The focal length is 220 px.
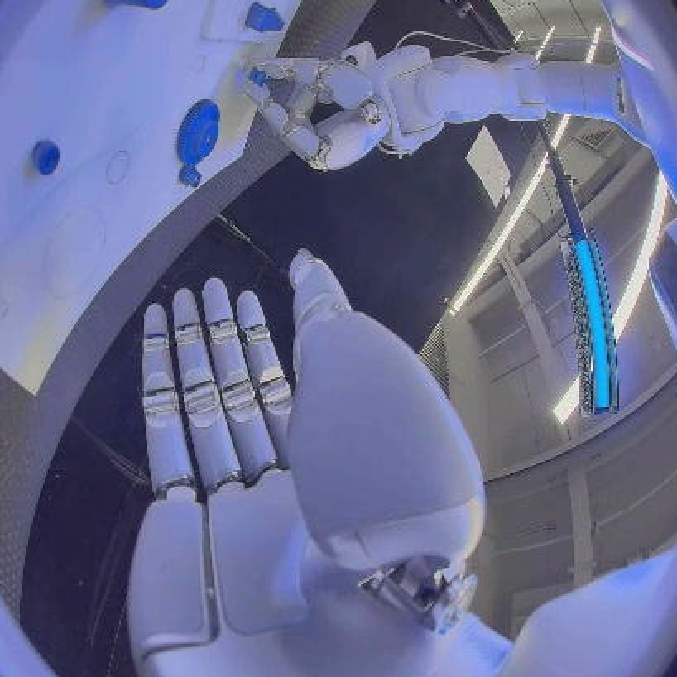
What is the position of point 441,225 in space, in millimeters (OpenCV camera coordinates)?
(487, -418, 938)

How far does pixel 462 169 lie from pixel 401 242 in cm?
41.7

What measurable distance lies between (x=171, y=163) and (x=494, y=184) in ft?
4.181

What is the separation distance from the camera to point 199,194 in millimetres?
241

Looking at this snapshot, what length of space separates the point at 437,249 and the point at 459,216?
0.568 feet

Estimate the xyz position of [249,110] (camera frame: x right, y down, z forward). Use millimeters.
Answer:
(-118, -252, 226)

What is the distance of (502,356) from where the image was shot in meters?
2.313

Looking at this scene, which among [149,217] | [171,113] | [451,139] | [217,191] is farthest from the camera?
[451,139]

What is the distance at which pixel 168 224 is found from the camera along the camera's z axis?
0.659 ft

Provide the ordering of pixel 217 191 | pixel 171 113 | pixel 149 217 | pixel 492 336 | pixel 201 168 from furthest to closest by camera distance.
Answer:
pixel 492 336, pixel 217 191, pixel 201 168, pixel 149 217, pixel 171 113

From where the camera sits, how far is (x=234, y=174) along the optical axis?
31.6 centimetres

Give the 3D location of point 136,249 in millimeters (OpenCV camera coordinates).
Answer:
(-204, -73, 161)

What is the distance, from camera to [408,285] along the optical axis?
105.0 cm

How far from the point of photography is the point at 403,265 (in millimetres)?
1005

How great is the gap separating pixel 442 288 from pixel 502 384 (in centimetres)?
190.4

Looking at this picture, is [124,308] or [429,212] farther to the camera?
[429,212]

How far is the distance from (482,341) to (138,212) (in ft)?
10.738

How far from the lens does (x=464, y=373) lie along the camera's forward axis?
2.148 meters

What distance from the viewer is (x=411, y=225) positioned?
93.1 cm

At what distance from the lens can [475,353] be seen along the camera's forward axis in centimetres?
261.7

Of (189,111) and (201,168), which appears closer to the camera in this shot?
(189,111)

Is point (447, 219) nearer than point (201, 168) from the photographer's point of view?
No

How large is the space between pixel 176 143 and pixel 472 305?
343.5 cm
